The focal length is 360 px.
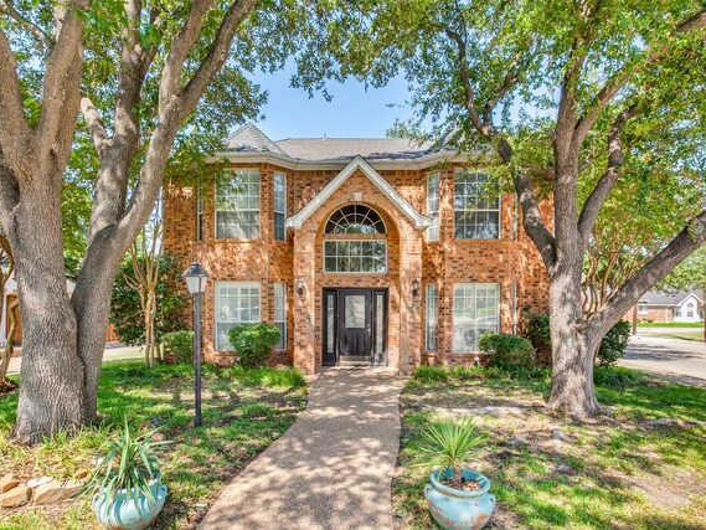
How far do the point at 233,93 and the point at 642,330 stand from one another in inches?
1504

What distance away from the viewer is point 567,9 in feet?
17.1

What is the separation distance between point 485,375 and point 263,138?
405 inches

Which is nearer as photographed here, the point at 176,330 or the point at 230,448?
the point at 230,448

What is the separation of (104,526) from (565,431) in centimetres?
657

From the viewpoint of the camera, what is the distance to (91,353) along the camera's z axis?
5.13 m

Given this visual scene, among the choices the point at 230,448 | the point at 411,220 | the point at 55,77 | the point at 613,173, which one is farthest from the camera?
the point at 411,220

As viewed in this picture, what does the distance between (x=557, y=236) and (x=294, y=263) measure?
6.78 metres

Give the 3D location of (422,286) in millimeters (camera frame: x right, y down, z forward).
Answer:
(2245, 682, 11543)

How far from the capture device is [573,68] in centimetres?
569

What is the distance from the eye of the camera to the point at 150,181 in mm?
5279

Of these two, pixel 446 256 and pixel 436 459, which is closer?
pixel 436 459

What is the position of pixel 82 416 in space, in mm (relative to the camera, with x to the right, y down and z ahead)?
(-3643, 2044, 4941)

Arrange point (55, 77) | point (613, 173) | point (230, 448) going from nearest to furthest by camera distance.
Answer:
point (55, 77) → point (230, 448) → point (613, 173)

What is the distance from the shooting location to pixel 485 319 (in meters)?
11.1

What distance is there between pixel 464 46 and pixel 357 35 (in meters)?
2.46

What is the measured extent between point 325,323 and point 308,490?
7.32 m

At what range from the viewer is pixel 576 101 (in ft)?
19.8

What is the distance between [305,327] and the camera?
10.5m

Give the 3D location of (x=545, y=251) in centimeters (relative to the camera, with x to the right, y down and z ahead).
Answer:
(397, -28, 736)

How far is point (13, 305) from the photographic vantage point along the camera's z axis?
914 centimetres

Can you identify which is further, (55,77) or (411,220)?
(411,220)

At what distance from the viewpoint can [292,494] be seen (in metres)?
4.27
